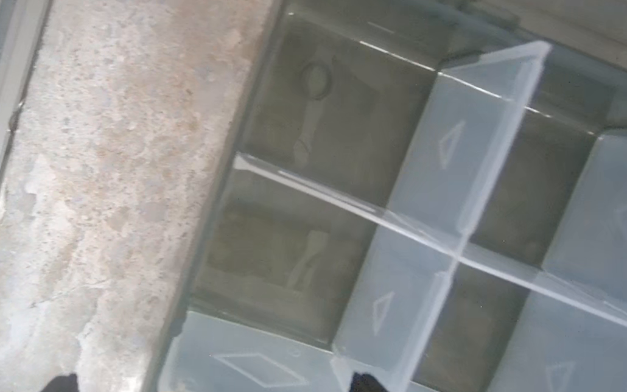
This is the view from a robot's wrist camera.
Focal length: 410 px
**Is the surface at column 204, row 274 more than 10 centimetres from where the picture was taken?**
yes

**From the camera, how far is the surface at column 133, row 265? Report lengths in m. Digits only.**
0.177

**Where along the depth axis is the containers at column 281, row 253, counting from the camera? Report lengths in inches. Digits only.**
7.5

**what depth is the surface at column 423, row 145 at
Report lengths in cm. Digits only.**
18.3

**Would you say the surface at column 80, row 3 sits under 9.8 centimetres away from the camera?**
no

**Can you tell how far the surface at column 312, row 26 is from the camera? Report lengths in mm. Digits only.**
177

